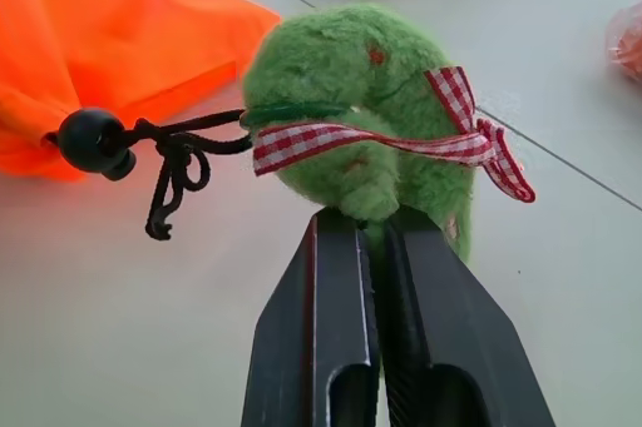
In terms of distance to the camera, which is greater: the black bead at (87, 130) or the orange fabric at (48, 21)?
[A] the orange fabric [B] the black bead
[A] the orange fabric
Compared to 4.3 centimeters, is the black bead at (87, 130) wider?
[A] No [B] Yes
[A] No
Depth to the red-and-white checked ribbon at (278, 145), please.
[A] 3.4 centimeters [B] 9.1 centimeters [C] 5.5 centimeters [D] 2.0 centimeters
[B] 9.1 centimeters
